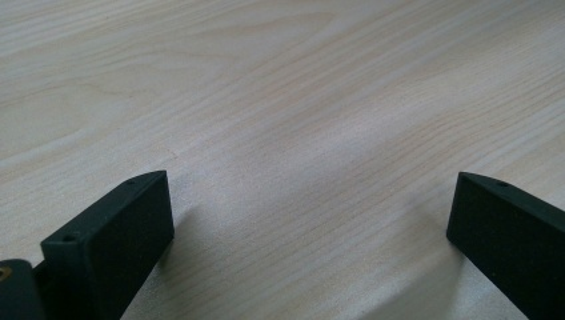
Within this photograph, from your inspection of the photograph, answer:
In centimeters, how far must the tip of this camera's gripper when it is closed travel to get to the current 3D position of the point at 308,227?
3.4

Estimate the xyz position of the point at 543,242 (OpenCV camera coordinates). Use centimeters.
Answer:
(6.5, 2.0, 7.2)

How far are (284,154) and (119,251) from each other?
9.6 cm

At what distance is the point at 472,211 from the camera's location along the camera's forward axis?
95 mm

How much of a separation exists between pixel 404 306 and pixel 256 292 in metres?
0.063

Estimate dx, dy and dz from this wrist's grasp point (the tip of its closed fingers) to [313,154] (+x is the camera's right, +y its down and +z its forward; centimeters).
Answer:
(0.7, -1.1, 4.1)

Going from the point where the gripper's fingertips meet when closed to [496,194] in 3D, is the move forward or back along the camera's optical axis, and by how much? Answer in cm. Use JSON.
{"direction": "back", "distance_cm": 2.8}

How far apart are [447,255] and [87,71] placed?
0.225 metres

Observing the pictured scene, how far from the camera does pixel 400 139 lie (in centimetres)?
15.9

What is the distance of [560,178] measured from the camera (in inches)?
5.88

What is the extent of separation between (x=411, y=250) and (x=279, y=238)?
6.1 centimetres

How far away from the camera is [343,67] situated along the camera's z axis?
0.183m

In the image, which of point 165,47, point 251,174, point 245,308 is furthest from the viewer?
point 165,47

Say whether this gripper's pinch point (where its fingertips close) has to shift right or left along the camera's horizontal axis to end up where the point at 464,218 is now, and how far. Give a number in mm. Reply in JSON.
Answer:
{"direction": "right", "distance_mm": 54}

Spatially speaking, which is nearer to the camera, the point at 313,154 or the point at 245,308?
the point at 245,308

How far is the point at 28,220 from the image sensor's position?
137mm

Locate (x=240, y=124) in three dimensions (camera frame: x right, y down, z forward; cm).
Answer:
(-2.4, -2.0, 16.3)

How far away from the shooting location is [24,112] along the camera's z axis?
0.164 meters

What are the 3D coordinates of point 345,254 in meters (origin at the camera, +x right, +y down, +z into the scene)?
(0.029, 0.043, 0.132)

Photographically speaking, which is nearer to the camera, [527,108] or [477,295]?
[477,295]

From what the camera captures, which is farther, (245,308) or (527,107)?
(527,107)

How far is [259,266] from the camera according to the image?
0.129 meters

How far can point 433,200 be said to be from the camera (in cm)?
14.4

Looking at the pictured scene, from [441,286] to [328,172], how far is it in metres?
0.071

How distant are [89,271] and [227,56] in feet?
0.502

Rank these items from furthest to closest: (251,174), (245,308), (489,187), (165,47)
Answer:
1. (165,47)
2. (251,174)
3. (245,308)
4. (489,187)

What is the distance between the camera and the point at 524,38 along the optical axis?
19.6 centimetres
